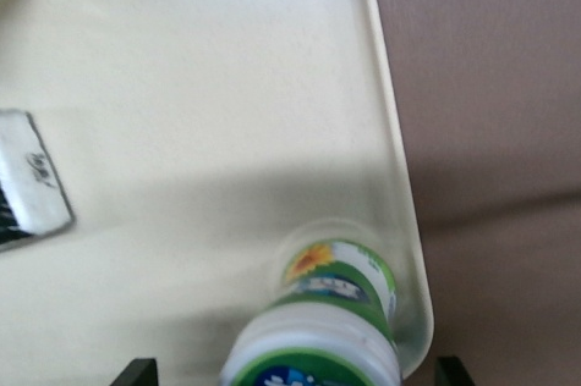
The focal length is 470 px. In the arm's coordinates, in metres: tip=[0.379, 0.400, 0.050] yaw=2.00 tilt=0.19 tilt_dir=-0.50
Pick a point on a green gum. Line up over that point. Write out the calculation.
Green gum: at (323, 376)
Going straight down, the gripper lands at: (301, 362)
Offset right in the picture ≈ 0.013 m
Offset up in the picture ≈ 0.015 m (as if seen from straight overhead; perspective puts the point's pixel below the landing spot)
Picture right, in the arm's axes = (cos(yaw), sin(yaw)) = (cos(2.00), sin(2.00)) = (-0.416, 0.909)
Picture up, in the arm's axes = (-sin(yaw), cos(yaw)) = (-0.909, -0.416)
Move = offset right × picture right + offset up × picture up = 0.013 × (-0.416, 0.909) + 0.015 × (-0.909, -0.416) = (-0.019, 0.006) m
Goal = tip + move = (0.379, 0.400) + (-0.019, 0.006) = (0.360, 0.406) m
Distance to move = √((-0.019)² + 0.006²) = 0.01992 m
Lined up before moving (within 0.02 m)? 0.01992 < 0.02, so yes
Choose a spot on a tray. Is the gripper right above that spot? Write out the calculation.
Tray: at (180, 214)
Going straight down, the gripper lands at: (301, 362)
Offset right in the picture ≈ -0.066 m
Offset up in the picture ≈ 0.034 m
Picture right, in the arm's axes = (cos(yaw), sin(yaw)) = (cos(2.00), sin(2.00)) = (-0.416, 0.909)
Picture up, in the arm's axes = (-sin(yaw), cos(yaw)) = (-0.909, -0.416)
Move = offset right × picture right + offset up × picture up = -0.066 × (-0.416, 0.909) + 0.034 × (-0.909, -0.416) = (-0.003, -0.074) m
Goal = tip + move = (0.379, 0.400) + (-0.003, -0.074) = (0.376, 0.326) m
Distance to move = √((-0.003)² + (-0.074)²) = 0.074 m
Lined up (within 0.02 m)? 0.074 ≥ 0.02, so no
